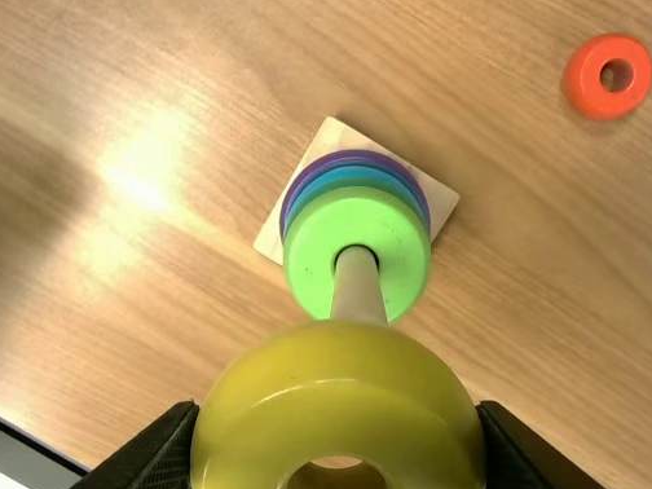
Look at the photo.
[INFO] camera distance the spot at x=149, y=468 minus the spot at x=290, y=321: -24 centimetres.
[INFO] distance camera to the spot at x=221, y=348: 31 centimetres.
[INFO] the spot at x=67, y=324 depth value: 31 centimetres.
